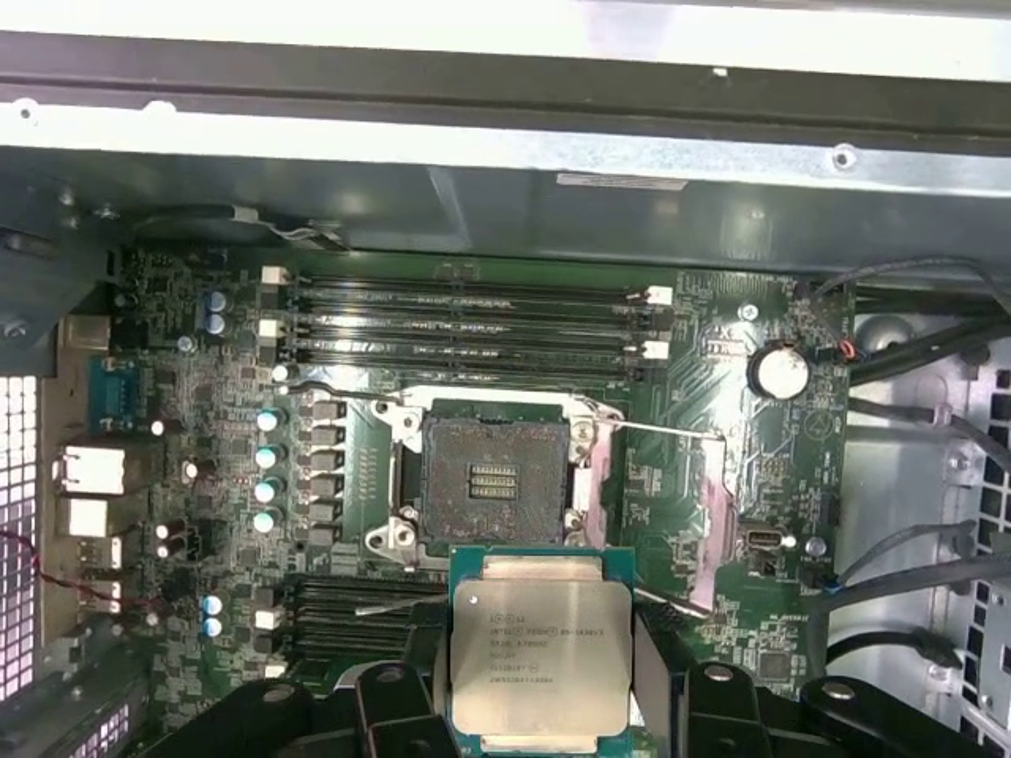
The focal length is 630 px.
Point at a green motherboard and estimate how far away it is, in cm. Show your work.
Location: (710, 411)
Opposite edges: (150, 488), (838, 488)
Apparent span = 838 - 150 = 688 px
True span ≈ 28.8 cm
Depth = focal length · true span / apparent span = 630 · 28.8 / 688 = 26.4 cm
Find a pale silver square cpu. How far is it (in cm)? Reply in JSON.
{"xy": [541, 660], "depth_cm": 14.4}
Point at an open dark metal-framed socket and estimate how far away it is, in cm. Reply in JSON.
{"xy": [487, 476], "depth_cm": 25.6}
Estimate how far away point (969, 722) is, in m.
0.264
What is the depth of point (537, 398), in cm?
25.6
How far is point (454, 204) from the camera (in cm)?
17.7
